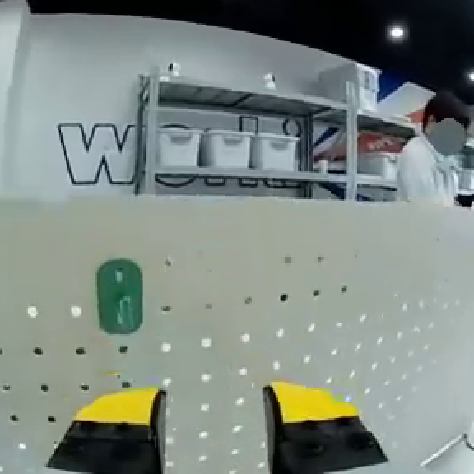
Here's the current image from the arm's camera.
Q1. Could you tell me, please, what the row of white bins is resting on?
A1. A metal shelf

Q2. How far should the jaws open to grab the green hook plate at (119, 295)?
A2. Around 0.026 metres.

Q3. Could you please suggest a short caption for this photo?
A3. Robot gripper facing a pegboard

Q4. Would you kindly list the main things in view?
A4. Gripper fingers, pegboard, green plate, shelving, bins, person

